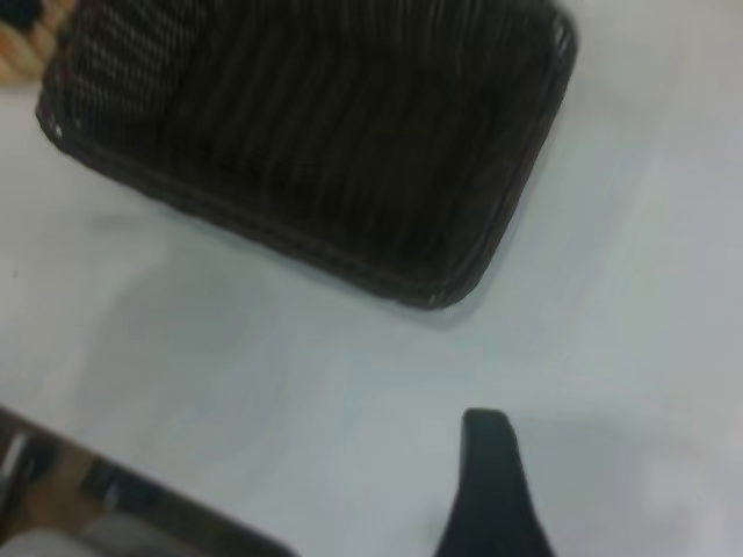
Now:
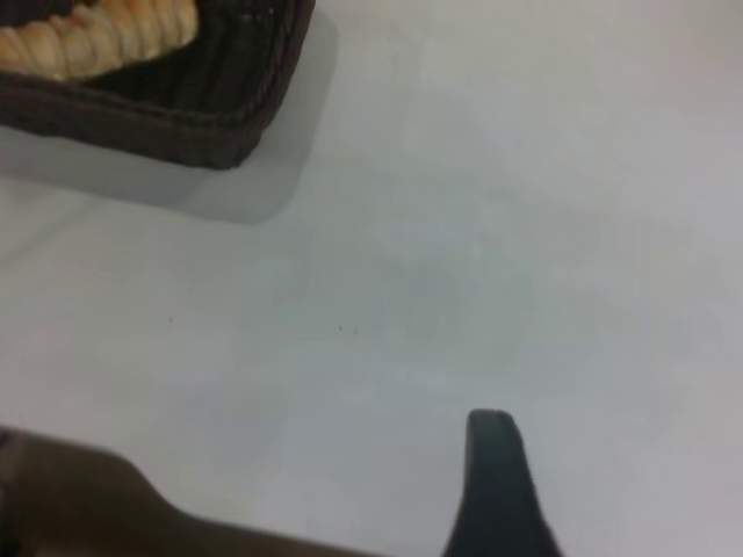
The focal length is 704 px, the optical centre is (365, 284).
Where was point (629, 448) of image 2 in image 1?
out of view
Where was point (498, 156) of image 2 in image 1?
[711, 293]
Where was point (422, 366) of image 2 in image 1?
[583, 522]
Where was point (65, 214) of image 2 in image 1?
[266, 304]
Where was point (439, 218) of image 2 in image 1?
[629, 361]
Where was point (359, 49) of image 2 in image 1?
[573, 139]
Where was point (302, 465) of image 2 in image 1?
out of view
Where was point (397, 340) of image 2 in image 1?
[563, 491]
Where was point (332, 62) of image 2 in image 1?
[541, 153]
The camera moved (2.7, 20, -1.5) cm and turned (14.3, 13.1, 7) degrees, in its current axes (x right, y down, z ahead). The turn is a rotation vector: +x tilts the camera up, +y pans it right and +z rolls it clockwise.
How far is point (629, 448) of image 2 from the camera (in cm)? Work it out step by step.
Same point in image 1: out of view, so can't triangulate
Depth: about 42.5 cm
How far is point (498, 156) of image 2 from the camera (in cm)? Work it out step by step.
Same point in image 1: (711, 293)
Lens distortion: small
Corrected for the turn = (711, 293) rotated by (-14.3, -13.1, -7) degrees = (544, 434)
Disparity in y = 434 - 156 = 278 px
Pixels from centre = 434 - 284 = 150 px
Depth = (focal length * move down - pixels from centre * move ahead) / disparity = (704 * 20 - 150 * (-1.5)) / 278 = (14080 - (-225)) / 278 = 14305 / 278 = 51.5 cm
